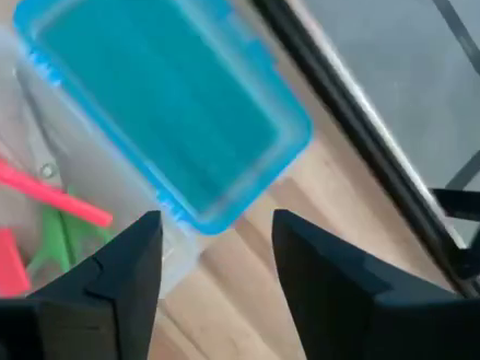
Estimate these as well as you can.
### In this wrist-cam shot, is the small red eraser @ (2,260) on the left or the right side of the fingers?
Left.

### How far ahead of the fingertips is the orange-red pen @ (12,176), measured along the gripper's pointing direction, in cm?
Roughly 13.4 centimeters.

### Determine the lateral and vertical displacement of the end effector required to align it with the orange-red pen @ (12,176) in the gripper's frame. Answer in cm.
Left 13.4 centimeters / down 4.0 centimeters.

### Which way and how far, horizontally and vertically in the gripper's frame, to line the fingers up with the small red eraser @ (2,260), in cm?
Left 14.2 centimeters / down 9.7 centimeters.

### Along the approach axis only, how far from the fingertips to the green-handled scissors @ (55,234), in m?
Roughly 0.127 meters.

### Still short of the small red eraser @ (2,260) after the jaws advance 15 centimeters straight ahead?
No.

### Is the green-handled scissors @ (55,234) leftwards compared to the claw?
Yes.

